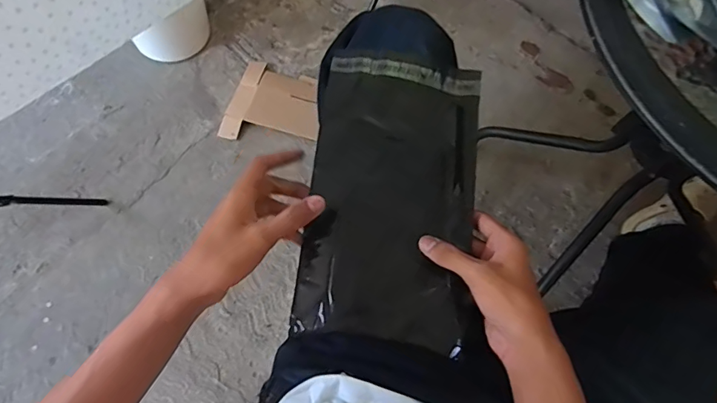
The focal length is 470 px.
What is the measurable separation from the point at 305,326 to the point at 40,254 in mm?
847

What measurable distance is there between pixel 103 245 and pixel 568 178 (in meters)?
1.102

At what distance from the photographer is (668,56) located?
437 millimetres

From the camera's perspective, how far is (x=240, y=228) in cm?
40.7

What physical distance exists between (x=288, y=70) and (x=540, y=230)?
75.0 centimetres

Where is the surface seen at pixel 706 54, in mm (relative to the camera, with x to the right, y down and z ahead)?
(327, -139, 441)

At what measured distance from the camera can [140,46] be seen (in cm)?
117.9

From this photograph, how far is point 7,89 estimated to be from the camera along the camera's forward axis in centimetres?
63.7

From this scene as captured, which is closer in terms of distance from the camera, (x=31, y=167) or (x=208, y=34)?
(x=31, y=167)

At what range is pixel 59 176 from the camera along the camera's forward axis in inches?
42.37

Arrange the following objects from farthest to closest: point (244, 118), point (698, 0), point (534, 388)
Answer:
point (244, 118) > point (698, 0) > point (534, 388)

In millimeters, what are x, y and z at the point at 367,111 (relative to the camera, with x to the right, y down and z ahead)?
(10, -93, 487)

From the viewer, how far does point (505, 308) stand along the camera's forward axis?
1.316 ft

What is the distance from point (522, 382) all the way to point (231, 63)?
108.9 cm

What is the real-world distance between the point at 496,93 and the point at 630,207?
1.414ft

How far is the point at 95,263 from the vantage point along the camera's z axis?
3.333ft

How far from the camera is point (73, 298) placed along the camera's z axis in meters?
0.986

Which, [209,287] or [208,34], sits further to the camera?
[208,34]

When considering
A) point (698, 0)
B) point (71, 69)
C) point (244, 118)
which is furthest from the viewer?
point (244, 118)

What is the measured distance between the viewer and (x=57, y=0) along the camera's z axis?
60.3cm

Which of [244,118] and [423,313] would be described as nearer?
[423,313]

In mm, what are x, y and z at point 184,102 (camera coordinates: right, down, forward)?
(-435, -247, 1171)

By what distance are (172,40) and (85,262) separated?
0.579 m
